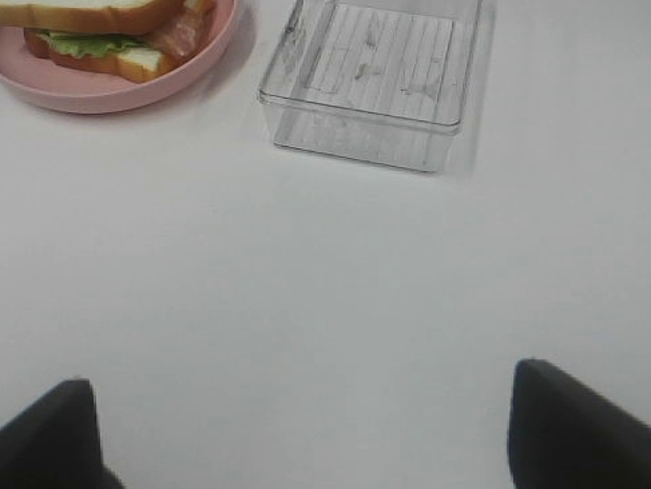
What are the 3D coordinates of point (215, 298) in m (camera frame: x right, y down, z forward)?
(-0.066, 0.032, 0.397)

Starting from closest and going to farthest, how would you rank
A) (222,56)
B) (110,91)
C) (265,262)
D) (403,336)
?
1. (403,336)
2. (265,262)
3. (110,91)
4. (222,56)

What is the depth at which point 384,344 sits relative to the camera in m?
0.382

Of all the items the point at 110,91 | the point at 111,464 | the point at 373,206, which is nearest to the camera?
the point at 111,464

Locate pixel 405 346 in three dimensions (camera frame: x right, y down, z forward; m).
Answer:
(0.045, 0.058, 0.381)

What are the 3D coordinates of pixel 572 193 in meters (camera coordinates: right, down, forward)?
(0.162, -0.034, 0.451)

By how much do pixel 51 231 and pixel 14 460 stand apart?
1.193 ft

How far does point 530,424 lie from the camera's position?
0.369 ft

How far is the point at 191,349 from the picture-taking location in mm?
377

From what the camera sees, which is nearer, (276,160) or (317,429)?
(317,429)

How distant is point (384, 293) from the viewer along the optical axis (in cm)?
40.2

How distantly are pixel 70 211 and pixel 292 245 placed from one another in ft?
0.488

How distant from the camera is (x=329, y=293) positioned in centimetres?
40.0

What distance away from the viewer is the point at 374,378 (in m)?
0.369

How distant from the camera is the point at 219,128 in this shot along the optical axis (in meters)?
0.480

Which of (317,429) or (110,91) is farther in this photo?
(110,91)

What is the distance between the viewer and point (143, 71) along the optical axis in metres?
0.483

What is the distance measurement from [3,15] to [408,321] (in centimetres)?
36.7

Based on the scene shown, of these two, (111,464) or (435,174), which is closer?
(111,464)

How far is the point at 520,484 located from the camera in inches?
4.67

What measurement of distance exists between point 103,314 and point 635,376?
30.0 centimetres

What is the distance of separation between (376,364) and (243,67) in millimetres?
266

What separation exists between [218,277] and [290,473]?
0.126 metres
